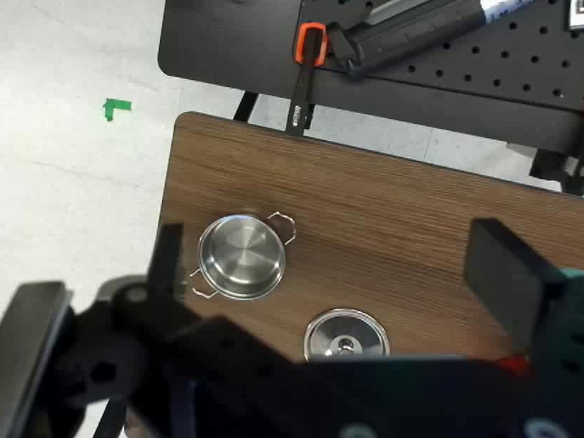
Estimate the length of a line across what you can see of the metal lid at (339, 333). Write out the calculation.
Actual size ≈ 9.3 cm
Opposite edges: (304, 335), (384, 331)
Size in the image = √((384 − 304)² + (335 − 331)²) = 80 px
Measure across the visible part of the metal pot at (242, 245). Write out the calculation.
Actual size ≈ 10.2 cm
Opposite edges: (197, 252), (284, 257)
Size in the image = √((284 − 197)² + (257 − 252)²) = 87 px
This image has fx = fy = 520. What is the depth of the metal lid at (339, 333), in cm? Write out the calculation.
Depth = focal length × actual size / size in the image = 520 × 9.3 / 80 = 60.5 cm
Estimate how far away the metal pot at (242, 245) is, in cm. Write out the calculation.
Depth = focal length × actual size / size in the image = 520 × 10.2 / 87 = 61.0 cm
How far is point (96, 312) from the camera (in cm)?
11.5
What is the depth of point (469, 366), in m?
0.094
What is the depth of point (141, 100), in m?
1.437
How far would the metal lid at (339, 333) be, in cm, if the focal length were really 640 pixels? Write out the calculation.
Depth = focal length × actual size / size in the image = 640 × 9.3 / 80 = 74.4 cm
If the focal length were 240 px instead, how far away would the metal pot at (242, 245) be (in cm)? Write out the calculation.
Depth = focal length × actual size / size in the image = 240 × 10.2 / 87 = 28.1 cm
